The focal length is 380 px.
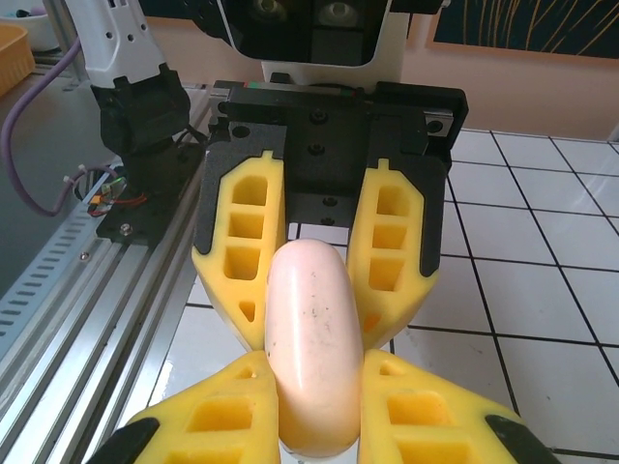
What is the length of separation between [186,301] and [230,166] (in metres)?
0.28

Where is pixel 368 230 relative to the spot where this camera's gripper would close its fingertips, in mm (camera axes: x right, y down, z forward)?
(16, -36, 28)

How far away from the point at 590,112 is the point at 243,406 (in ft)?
2.79

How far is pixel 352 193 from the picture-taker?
6.16 inches

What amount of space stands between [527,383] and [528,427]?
32.9 centimetres

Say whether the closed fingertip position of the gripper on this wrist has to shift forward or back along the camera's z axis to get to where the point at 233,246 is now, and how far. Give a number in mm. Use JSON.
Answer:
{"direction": "forward", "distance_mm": 24}

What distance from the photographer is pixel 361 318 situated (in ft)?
0.37

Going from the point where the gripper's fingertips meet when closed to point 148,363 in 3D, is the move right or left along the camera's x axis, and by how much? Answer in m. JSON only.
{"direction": "left", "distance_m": 0.140}

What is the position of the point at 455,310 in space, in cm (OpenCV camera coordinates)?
(14.6, 7.5, 38.1)

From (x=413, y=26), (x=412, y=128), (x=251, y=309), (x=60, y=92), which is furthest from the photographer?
(x=60, y=92)

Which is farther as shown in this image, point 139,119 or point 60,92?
point 60,92

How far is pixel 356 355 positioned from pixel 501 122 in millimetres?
755

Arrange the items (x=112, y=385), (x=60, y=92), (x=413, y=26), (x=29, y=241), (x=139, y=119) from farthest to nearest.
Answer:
(x=60, y=92) > (x=413, y=26) > (x=29, y=241) > (x=139, y=119) > (x=112, y=385)

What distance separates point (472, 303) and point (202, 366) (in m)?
0.27

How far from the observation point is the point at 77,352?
12.91 inches

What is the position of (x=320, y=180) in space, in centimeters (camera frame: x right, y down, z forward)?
(0.5, -2.3, 15.5)

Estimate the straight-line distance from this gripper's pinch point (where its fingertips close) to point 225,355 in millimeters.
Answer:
263

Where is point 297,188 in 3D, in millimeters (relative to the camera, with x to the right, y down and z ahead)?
(-5, -19, 155)

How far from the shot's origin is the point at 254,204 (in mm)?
131

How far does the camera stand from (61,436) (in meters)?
0.28

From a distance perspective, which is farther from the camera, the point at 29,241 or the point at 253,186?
the point at 29,241

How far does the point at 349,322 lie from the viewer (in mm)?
85

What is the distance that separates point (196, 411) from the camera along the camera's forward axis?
0.228 feet

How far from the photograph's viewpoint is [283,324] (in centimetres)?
8.5

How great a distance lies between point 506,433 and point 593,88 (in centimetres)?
81.5

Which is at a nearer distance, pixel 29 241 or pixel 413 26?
pixel 29 241

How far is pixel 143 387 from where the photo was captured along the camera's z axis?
0.31 m
